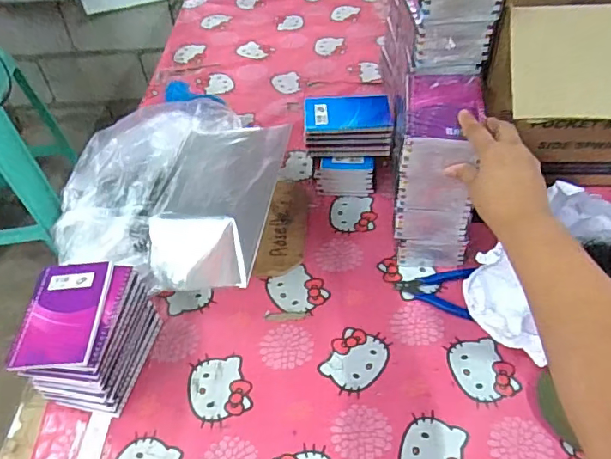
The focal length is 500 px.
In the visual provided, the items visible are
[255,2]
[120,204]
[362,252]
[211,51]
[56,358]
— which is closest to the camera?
[56,358]

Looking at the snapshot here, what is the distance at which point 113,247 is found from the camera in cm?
66.1

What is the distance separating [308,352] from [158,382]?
0.19m

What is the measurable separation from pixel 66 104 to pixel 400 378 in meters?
1.90

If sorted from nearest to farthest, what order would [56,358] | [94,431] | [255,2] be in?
[56,358]
[94,431]
[255,2]

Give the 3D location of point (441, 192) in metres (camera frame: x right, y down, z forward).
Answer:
(0.163, -0.045, 0.595)

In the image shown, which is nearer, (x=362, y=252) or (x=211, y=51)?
(x=362, y=252)

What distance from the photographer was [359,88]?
97.1 centimetres

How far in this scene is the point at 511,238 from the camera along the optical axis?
463 millimetres

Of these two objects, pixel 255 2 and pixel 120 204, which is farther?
pixel 255 2

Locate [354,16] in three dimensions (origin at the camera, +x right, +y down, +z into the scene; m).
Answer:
(0.117, -0.502, 1.174)

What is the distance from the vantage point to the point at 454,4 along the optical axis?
574 mm

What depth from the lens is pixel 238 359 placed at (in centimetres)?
62.6

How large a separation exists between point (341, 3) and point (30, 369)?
1061 millimetres

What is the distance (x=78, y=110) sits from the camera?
79.82 inches

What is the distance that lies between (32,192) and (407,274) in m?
1.27

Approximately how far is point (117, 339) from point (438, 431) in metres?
0.37

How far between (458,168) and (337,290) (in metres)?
0.24

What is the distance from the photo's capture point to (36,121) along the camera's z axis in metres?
2.07

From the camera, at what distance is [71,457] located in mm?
556

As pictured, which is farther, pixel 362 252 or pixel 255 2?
pixel 255 2

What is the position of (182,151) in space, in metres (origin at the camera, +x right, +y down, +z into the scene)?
(-0.180, -0.113, 0.725)

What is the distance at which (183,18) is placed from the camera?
1.22 meters
